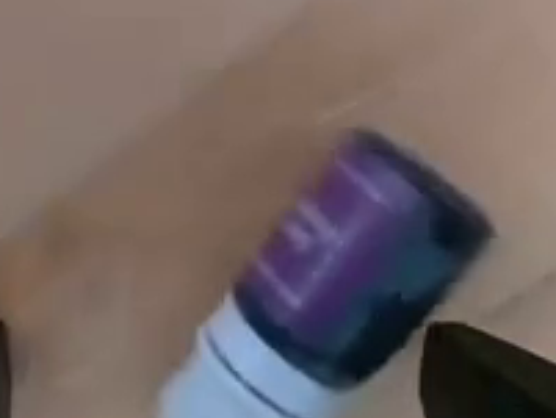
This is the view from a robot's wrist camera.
The distance from the camera to the point at <466, 59> comes out to 105 mm.
From where the picture was taken, the point at <195, 6> is about 96 mm away.
Measured from the camera, the point at <272, 364> is 90 mm away.
The z-distance from the camera to the point at <551, 159> is 113 mm.
The point at <344, 330> is at a depth of 87 mm.
The point at <396, 377> lies at roughly 119 mm from the camera.
Seen from the camera, the point at <490, 103> lies at a depth of 108 mm.
A straight line from the point at <490, 103> to the point at <272, 364> would be 41 mm long.
